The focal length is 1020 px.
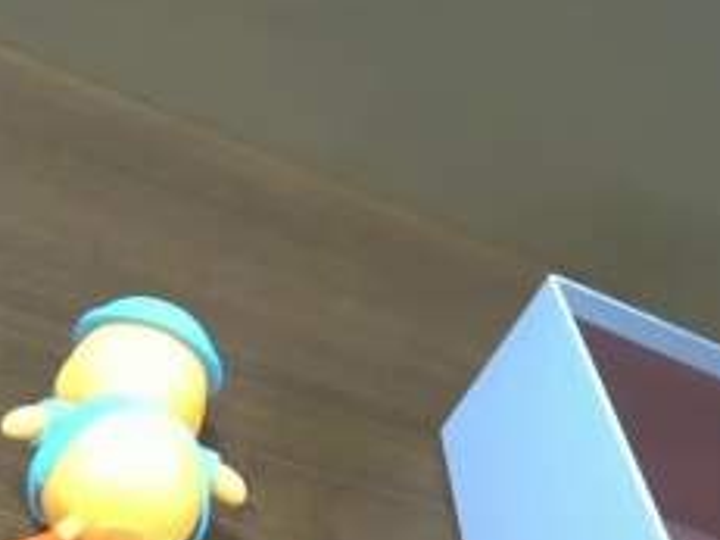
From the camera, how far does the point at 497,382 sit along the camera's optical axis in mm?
414

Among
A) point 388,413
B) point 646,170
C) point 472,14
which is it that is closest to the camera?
point 388,413

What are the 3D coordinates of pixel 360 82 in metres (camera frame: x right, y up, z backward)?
(-0.001, 0.110, -0.608)

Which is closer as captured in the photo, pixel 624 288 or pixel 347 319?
pixel 347 319

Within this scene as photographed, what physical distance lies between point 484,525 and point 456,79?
31.0 centimetres

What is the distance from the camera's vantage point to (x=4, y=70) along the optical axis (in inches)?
21.57

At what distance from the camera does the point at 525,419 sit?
38.1 cm

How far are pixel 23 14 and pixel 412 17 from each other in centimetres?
22.3

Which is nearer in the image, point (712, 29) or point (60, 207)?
point (60, 207)

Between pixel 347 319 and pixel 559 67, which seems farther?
pixel 559 67

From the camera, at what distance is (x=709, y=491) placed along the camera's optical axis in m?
0.478

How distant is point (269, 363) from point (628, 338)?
150mm

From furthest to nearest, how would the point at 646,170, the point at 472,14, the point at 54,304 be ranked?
the point at 646,170, the point at 472,14, the point at 54,304

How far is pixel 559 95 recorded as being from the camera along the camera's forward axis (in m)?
0.622

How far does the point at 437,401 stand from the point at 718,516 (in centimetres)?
14.3

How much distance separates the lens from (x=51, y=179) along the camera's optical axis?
0.475 m

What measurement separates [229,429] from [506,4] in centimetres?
32.4

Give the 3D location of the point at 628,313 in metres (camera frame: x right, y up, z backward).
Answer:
(0.108, -0.018, -0.423)

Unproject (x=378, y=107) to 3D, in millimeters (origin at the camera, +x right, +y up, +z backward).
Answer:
(10, 97, -617)

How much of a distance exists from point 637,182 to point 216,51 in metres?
0.276

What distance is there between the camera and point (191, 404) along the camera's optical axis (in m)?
0.334

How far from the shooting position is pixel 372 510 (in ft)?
1.268

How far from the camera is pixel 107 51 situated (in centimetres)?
58.4
